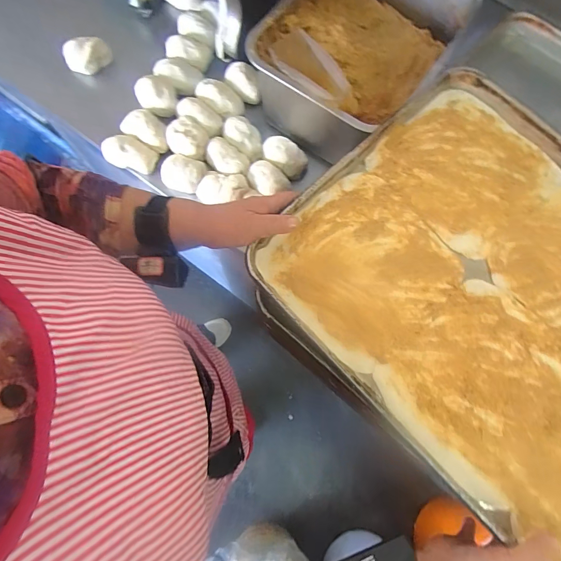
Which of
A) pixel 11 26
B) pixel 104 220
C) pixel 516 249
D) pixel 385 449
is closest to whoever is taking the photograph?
pixel 104 220

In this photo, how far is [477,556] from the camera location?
30.9 cm

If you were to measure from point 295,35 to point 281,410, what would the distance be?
115.2 cm

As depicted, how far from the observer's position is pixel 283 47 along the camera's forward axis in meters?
0.435

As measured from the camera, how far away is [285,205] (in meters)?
0.392

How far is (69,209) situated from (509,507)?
1.729 ft

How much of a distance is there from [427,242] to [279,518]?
113.9 centimetres

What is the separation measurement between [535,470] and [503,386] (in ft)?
0.276

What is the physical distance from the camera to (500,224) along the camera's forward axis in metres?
0.422

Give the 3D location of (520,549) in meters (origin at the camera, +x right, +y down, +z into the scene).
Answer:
(0.214, 0.239, 0.307)

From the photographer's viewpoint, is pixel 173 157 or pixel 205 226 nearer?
pixel 205 226

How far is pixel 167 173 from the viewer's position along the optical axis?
1.898ft

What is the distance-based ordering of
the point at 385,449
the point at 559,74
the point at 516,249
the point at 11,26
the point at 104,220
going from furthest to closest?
the point at 385,449 → the point at 11,26 → the point at 559,74 → the point at 516,249 → the point at 104,220

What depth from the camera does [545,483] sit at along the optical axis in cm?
35.0

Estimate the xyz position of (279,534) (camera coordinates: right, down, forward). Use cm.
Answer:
(-0.3, 81.8, 111.0)

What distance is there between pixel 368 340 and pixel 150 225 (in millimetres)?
268

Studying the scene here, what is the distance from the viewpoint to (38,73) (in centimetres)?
75.8

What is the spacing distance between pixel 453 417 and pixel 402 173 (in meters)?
0.285

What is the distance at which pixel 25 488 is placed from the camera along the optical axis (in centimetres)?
16.9

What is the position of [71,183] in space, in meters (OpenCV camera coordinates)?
(-0.214, -0.099, 0.352)

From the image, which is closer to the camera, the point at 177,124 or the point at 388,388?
the point at 388,388

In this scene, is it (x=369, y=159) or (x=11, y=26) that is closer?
(x=369, y=159)

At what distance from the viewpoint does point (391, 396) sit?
36.7cm
